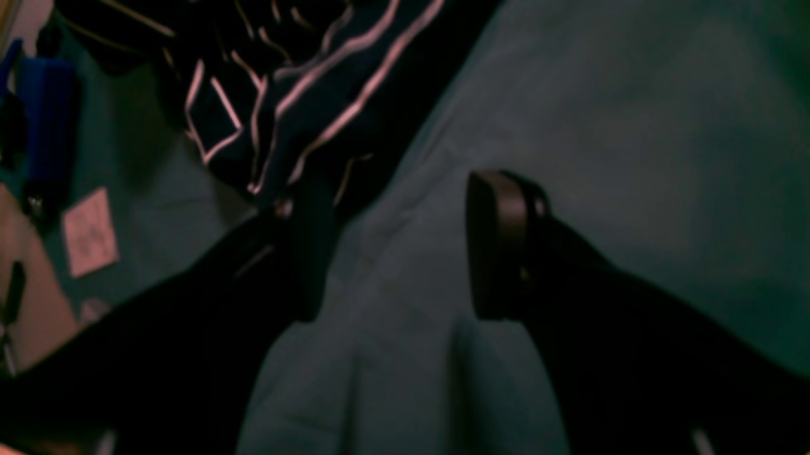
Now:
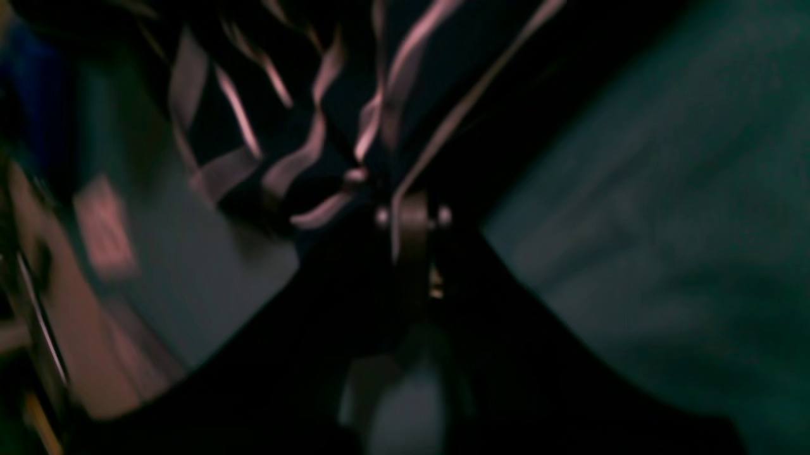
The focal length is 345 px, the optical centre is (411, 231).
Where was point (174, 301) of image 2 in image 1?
[154, 281]
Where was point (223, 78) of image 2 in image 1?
[222, 99]
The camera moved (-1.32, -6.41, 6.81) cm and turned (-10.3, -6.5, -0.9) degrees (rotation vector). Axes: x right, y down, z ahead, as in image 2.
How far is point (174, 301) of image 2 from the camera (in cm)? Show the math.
Match in image 1: (154, 281)
Lens distortion: small
Without the rotation = (154, 281) rotated by (10.3, 6.5, 0.9) degrees = (212, 214)
Parallax in y = 214 − 301 = -87 px
Pixels from centre = 214 − 231 = -17 px
Depth = (focal length × move down − pixels from centre × move ahead) ÷ parallax = (345 × (-6.41) − (-17) × 6.81) ÷ (-87) = (-2211.45 − (-115.77)) ÷ (-87) = -2095.68 ÷ (-87) = 24.1 cm
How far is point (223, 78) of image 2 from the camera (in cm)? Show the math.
Match in image 1: (222, 99)
Lens distortion: small
Without the rotation = (222, 99) rotated by (10.3, 6.5, 0.9) degrees = (259, 29)
Parallax in y = 29 − 78 = -49 px
Pixels from centre = 29 − 231 = -202 px
Depth = (focal length × move down − pixels from centre × move ahead) ÷ parallax = (345 × (-6.41) − (-202) × 6.81) ÷ (-49) = (-2211.45 − (-1375.62)) ÷ (-49) = -835.83 ÷ (-49) = 17.1 cm
